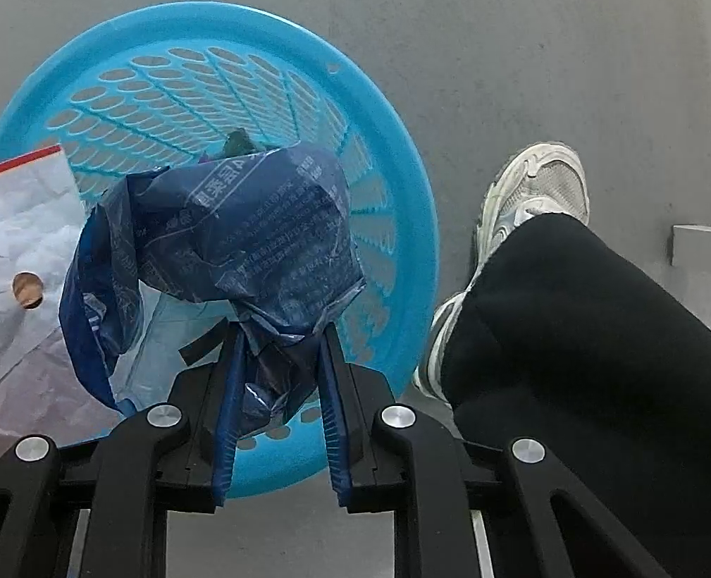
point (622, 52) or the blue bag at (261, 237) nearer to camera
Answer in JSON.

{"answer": "blue bag at (261, 237)"}

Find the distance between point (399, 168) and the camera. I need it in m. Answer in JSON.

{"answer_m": 0.176}

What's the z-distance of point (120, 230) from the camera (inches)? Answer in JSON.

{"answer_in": 3.9}

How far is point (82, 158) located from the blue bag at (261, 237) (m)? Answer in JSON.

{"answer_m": 0.227}

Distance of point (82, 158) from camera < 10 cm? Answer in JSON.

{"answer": false}

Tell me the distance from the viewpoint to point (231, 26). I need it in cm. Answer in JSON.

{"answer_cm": 16.2}

